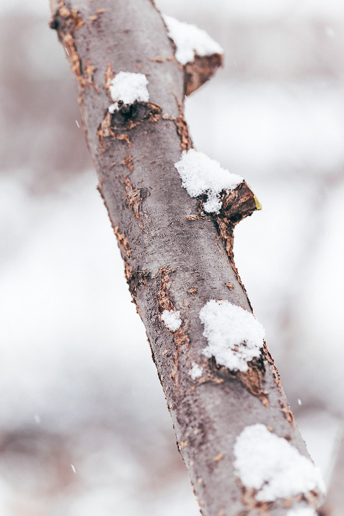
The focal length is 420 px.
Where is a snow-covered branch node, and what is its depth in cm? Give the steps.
Location: (231, 334)
Opposite edges: (210, 300), (248, 368)
Span in pixels = sqrt((248 - 210)**2 + (368 - 300)**2) = 78 px
True span ~ 2.9 cm
Distance from the camera = focal length * true span / span in pixels = 420 * 2.9 / 78 = 15.6 cm
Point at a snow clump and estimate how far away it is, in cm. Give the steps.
Location: (273, 466)
Opposite edges: (236, 441), (323, 491)
Span in pixels = sqrt((323 - 236)**2 + (491 - 441)**2) = 100 px
True span ~ 3.2 cm
Distance from the camera = focal length * true span / span in pixels = 420 * 3.2 / 100 = 13.4 cm
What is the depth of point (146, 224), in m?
0.177
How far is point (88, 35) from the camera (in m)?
0.214
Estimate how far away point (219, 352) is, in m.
0.151
